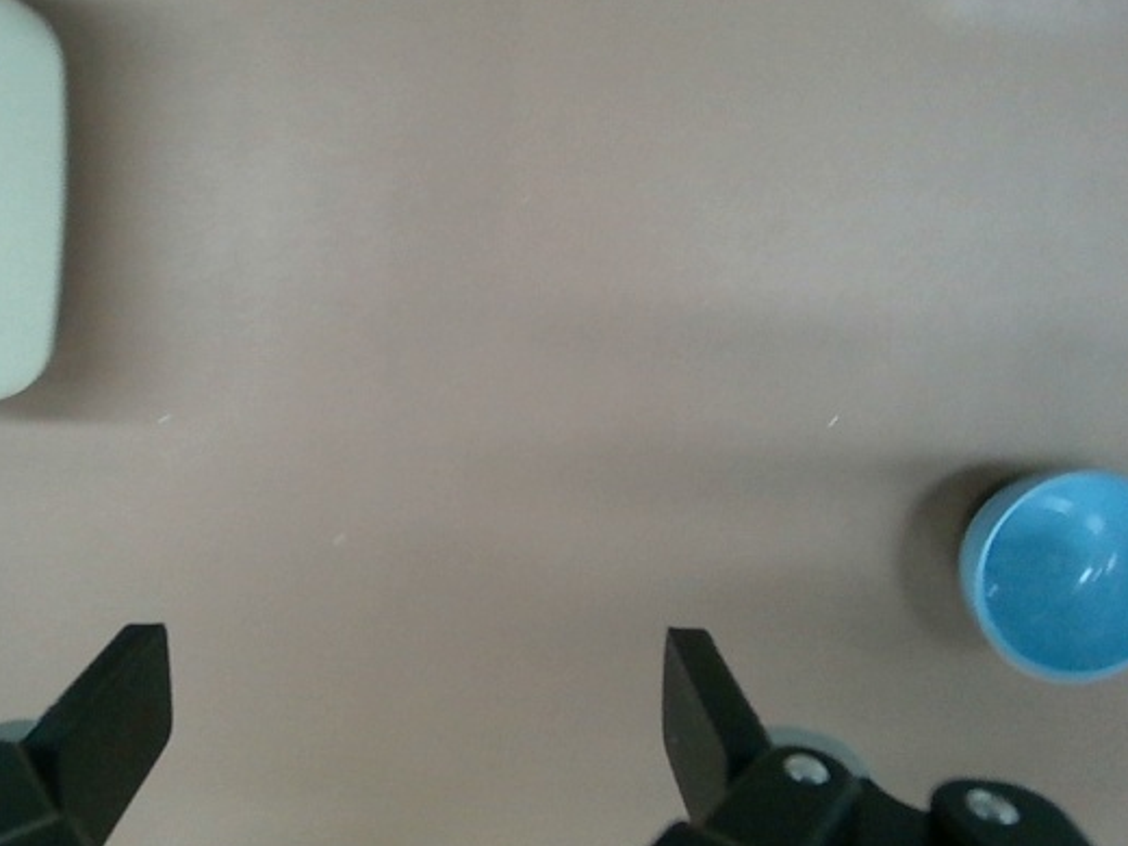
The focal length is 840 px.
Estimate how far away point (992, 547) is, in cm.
56.1
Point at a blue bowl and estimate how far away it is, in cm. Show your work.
Position in the image: (1057, 558)
Edge pixels: (1057, 476), (1057, 680)
Apparent size = 680 - 476 = 204 px
Physical size: about 12.7 cm
Distance from the camera = focal length * physical size / apparent size = 840 * 12.7 / 204 = 52.3 cm
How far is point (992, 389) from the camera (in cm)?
56.3
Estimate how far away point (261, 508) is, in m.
0.556
